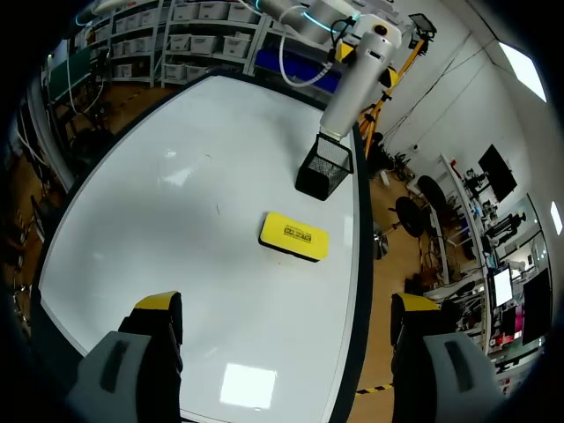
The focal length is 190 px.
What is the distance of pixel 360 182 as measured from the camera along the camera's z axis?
46.5cm

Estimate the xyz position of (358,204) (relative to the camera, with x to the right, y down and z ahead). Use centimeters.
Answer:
(17.0, -2.8, 41.8)

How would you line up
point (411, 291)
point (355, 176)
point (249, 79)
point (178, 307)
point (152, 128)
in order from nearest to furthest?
point (178, 307), point (152, 128), point (355, 176), point (249, 79), point (411, 291)

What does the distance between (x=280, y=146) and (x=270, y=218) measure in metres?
0.217

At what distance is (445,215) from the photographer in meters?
1.961

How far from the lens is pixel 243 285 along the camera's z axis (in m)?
0.249

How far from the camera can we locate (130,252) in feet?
0.670

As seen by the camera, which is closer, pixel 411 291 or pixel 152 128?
pixel 152 128

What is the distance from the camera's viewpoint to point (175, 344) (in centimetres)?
6.4

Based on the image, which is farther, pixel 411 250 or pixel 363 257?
pixel 411 250

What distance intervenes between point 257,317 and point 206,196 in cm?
21.1

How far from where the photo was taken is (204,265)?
243 millimetres

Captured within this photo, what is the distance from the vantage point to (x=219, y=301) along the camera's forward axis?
0.225m

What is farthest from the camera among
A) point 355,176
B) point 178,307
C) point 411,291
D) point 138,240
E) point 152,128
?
point 411,291

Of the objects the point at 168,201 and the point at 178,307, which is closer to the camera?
the point at 178,307

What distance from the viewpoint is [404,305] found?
8.0 centimetres

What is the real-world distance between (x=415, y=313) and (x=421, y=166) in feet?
10.874

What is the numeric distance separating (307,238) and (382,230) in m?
1.499

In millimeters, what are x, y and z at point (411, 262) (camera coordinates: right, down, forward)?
(1286, 476, 1554)

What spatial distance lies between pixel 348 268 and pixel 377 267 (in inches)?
50.09

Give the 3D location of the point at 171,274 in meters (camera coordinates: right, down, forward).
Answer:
(-0.163, 0.083, 0.217)

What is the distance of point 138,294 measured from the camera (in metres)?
0.182

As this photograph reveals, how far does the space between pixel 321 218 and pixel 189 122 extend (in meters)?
0.386
